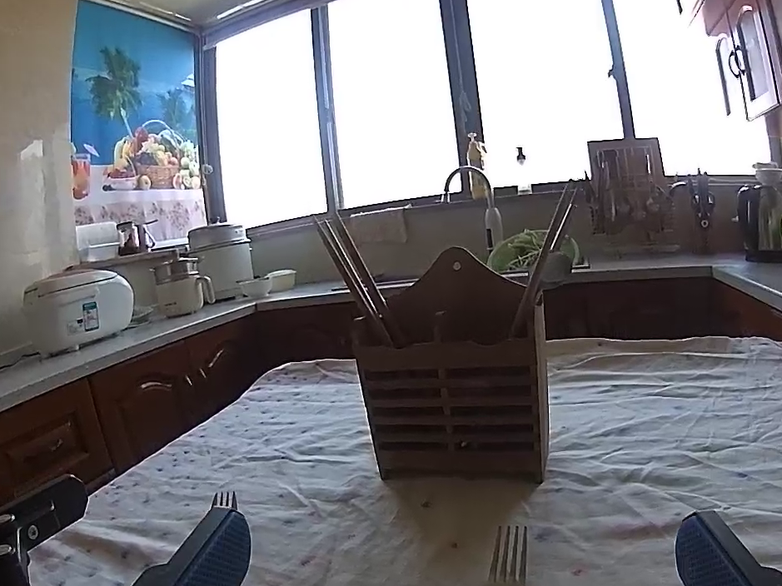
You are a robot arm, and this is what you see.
<question>Rotating the image by a half turn, which half holds the kettle, right or left?
A) left
B) right</question>
<answer>A)</answer>
<question>Would cropping away the right half of the photo leave the kettle in it?
A) no
B) yes</question>
<answer>A)</answer>
